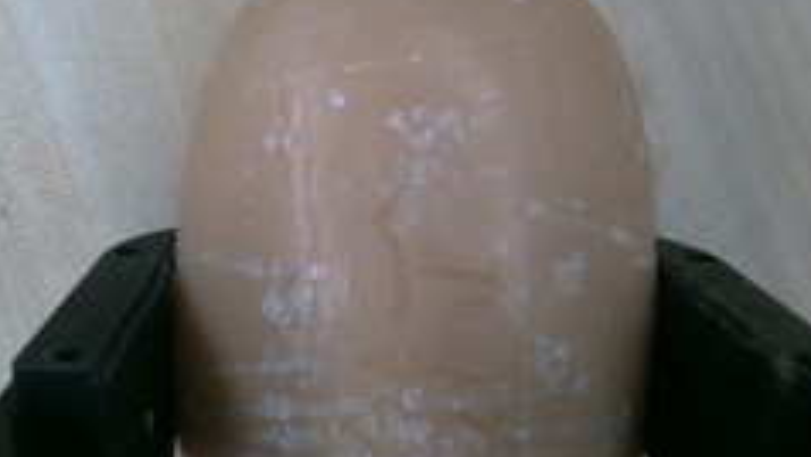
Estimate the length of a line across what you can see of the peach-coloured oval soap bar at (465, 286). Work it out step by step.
Physical span ≈ 5.0 cm
Endpoints: (178, 286), (652, 286)
Span in the image = 652 − 178 = 474 px
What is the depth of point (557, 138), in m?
0.072
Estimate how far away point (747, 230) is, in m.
0.113
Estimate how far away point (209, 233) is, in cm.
7.7
